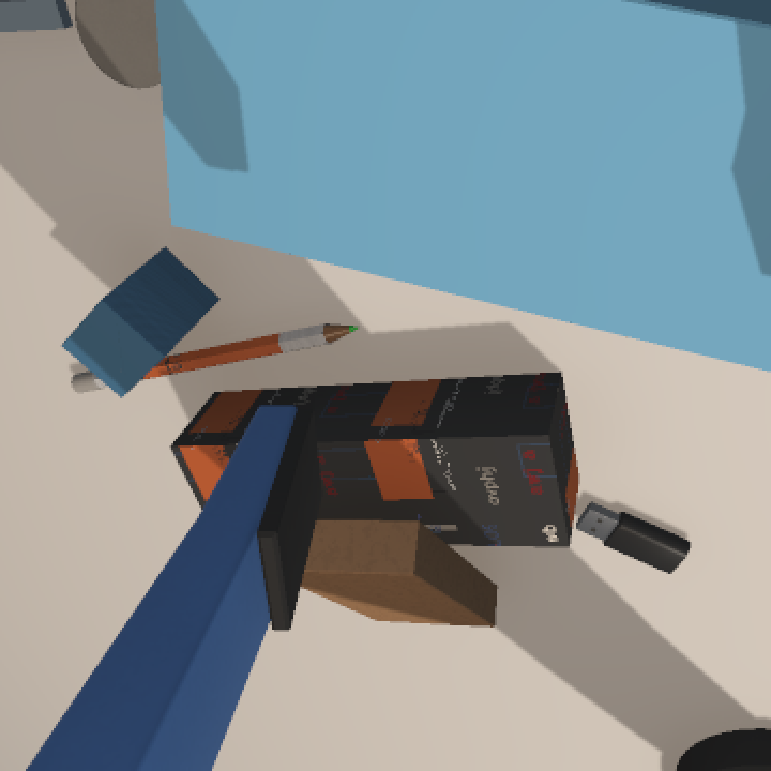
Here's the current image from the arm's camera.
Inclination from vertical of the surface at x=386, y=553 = 31 deg
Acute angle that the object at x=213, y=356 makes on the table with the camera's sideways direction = 22 deg
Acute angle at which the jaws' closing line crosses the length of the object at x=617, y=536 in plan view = 20 deg
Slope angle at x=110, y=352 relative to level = 0 deg
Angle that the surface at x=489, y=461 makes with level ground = 0 deg
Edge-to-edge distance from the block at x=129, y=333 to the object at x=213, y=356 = 4 millimetres
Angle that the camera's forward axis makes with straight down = 39 deg
